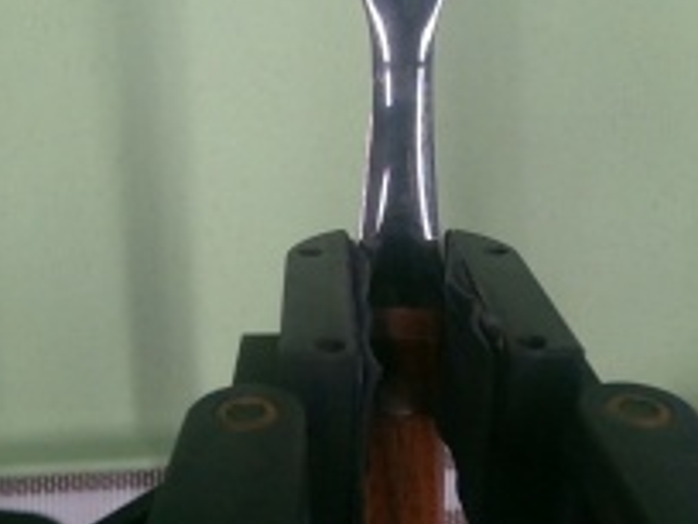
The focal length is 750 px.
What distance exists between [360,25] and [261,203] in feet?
0.180

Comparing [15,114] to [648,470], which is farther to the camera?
[15,114]

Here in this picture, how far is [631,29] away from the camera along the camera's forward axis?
206 millimetres

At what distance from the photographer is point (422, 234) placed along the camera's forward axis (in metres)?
0.095

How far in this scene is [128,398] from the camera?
0.648 feet

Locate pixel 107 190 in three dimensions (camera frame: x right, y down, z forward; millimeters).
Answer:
(-63, -19, 193)

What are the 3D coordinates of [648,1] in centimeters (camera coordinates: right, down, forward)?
(8.3, -7.2, 20.6)

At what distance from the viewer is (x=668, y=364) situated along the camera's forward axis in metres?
0.211

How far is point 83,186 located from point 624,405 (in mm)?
158

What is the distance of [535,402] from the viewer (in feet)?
0.247

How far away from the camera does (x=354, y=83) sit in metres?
0.199

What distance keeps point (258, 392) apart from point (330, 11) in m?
0.147

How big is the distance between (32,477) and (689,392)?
7.12 inches

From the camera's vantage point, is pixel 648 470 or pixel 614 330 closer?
pixel 648 470

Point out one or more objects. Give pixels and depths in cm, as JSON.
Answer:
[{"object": "wooden handle", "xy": [398, 505], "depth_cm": 9.0}, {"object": "green tray", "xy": [32, 145], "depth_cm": 19.0}]

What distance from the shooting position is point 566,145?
0.206m

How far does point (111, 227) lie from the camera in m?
0.194
